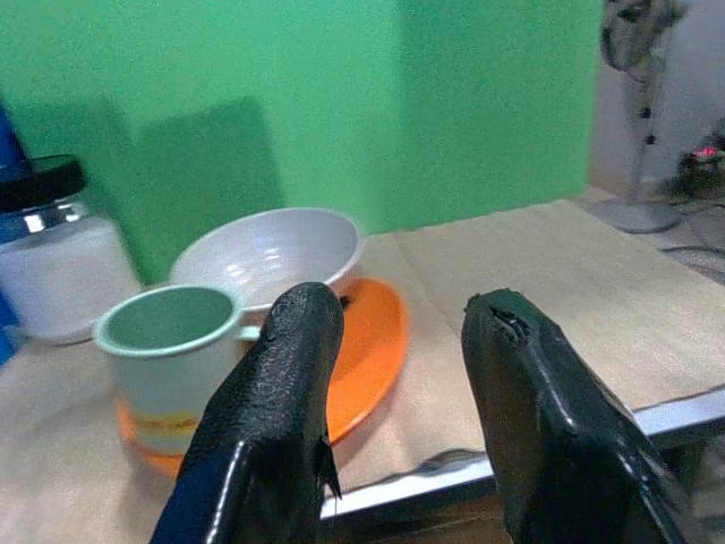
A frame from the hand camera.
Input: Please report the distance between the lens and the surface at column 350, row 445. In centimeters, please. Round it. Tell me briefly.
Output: 28 centimeters.
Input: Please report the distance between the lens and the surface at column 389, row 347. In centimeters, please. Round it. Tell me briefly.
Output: 34 centimeters.
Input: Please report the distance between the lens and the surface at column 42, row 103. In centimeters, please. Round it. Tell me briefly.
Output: 43 centimeters.
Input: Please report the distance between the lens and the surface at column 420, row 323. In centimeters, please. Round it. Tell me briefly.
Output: 38 centimeters.
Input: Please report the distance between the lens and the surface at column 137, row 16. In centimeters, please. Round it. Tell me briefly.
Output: 41 centimeters.
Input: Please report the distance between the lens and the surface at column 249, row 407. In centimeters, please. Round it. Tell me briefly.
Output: 6 centimeters.
